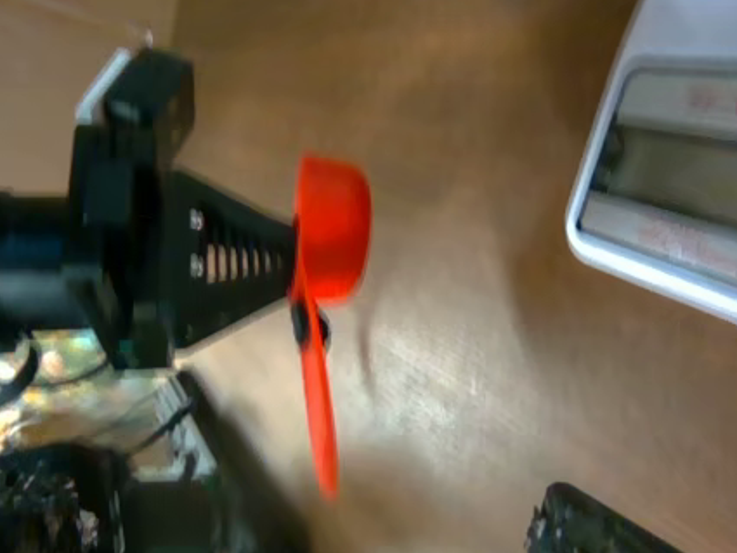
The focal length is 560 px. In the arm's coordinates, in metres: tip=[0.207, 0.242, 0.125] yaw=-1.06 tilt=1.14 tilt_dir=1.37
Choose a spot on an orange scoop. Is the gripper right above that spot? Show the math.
Orange scoop: pixel (332, 188)
Going straight down, the gripper lands at: (715, 472)
Gap right in the image ≈ -0.080 m
Gap up in the image ≈ 0.100 m
Image right, in the arm's axes = (cos(yaw), sin(yaw)) = (cos(-1.06), sin(-1.06)) = (0.489, -0.872)
Image up, in the arm's axes = (-sin(yaw), cos(yaw)) = (0.872, 0.489)
Move = gap right × image right + gap up × image up = -0.080 × (0.489, -0.872) + 0.100 × (0.872, 0.489) = (0.048, 0.119) m
Goal = tip + move = (0.207, 0.242) + (0.048, 0.119) = (0.255, 0.361) m
Distance to move = √(0.048² + 0.119²) = 0.128 m
Lined up (within 0.02 m)? 0.128 ≥ 0.02, so no
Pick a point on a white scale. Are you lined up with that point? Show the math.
White scale: pixel (722, 205)
Going straight down, the gripper lands at: (715, 472)
Gap right in the image ≈ 0.019 m
Gap up in the image ≈ 0.073 m
Image right, in the arm's axes = (cos(yaw), sin(yaw)) = (cos(-1.06), sin(-1.06)) = (0.489, -0.872)
Image up, in the arm's axes = (-sin(yaw), cos(yaw)) = (0.872, 0.489)
Move = gap right × image right + gap up × image up = 0.019 × (0.489, -0.872) + 0.073 × (0.872, 0.489) = (0.073, 0.019) m
Goal = tip + move = (0.207, 0.242) + (0.073, 0.019) = (0.280, 0.261) m
Distance to move = √(0.073² + 0.019²) = 0.075 m
Lined up (within 0.02 m)? 0.075 ≥ 0.02, so no
